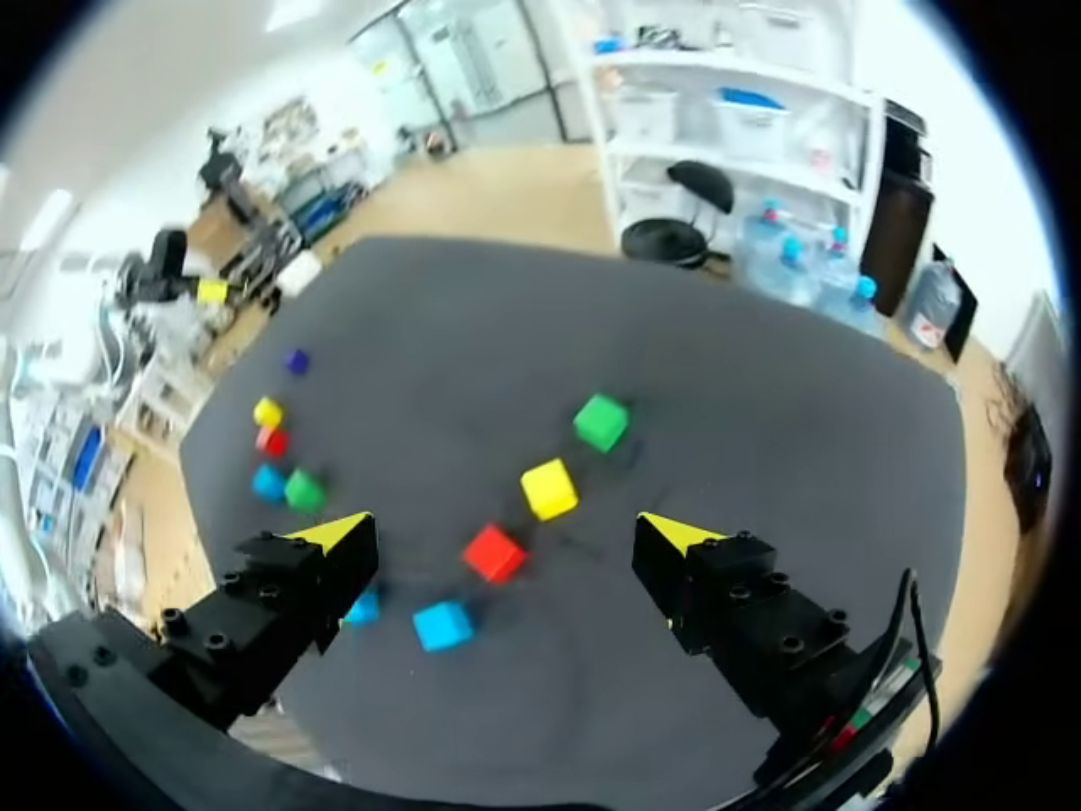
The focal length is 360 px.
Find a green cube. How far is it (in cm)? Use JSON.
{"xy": [602, 421], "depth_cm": 27.7}
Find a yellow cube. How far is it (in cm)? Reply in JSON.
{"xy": [549, 489], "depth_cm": 25.6}
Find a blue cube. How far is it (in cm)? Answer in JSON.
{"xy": [445, 625], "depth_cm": 21.1}
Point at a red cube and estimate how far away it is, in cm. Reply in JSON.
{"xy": [490, 553], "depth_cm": 23.9}
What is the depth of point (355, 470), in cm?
35.1
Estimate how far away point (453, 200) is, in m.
2.553
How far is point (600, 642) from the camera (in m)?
0.205
